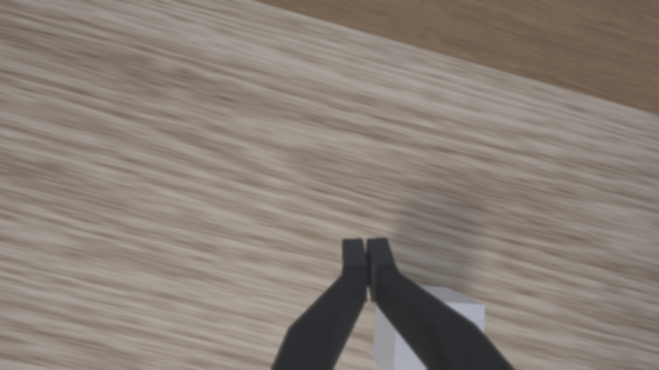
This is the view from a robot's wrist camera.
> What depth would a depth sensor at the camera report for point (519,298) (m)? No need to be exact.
0.22
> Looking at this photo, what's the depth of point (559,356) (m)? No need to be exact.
0.22
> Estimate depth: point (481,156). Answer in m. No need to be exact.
0.23
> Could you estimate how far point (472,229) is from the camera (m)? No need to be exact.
0.23
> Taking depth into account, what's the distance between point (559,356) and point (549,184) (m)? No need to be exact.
0.12
